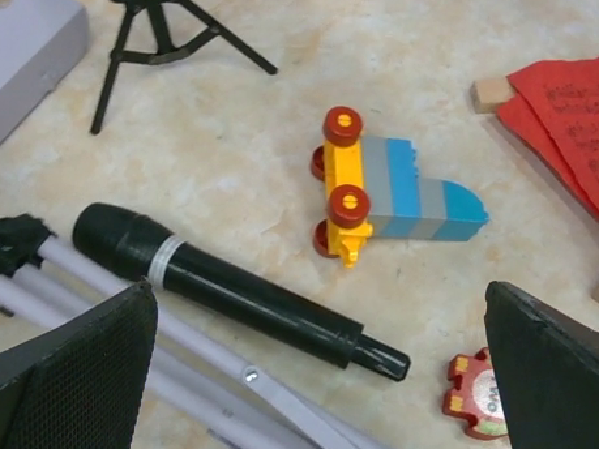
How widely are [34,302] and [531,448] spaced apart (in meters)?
0.267

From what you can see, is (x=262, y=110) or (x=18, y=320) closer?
(x=18, y=320)

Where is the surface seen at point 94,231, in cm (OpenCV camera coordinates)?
(-13.3, 0.5, 37.2)

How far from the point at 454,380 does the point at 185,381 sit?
0.173m

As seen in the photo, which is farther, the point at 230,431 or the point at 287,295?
the point at 287,295

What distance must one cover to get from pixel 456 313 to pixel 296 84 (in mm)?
232

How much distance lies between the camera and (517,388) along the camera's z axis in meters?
0.122

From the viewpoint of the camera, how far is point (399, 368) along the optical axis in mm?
347

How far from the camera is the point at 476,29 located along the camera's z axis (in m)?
0.509

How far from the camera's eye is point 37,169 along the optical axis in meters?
0.440

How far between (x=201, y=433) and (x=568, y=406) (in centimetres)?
29.4

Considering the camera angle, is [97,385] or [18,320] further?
[18,320]

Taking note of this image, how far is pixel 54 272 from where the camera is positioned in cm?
39.8

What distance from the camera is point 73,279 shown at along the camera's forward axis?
15.48 inches

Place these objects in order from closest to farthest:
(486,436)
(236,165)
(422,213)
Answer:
(486,436) < (422,213) < (236,165)

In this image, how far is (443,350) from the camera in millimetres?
376

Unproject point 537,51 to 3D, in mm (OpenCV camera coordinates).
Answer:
(214, -156, 497)

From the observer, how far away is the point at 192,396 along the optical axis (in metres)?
0.290

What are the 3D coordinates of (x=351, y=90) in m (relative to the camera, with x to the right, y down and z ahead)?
(0.045, -0.113, 0.477)

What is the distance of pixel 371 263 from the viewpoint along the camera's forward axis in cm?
40.5

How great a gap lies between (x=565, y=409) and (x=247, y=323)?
279 millimetres

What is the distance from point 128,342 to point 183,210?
303 millimetres

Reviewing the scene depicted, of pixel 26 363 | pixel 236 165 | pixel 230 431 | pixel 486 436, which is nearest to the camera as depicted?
pixel 26 363
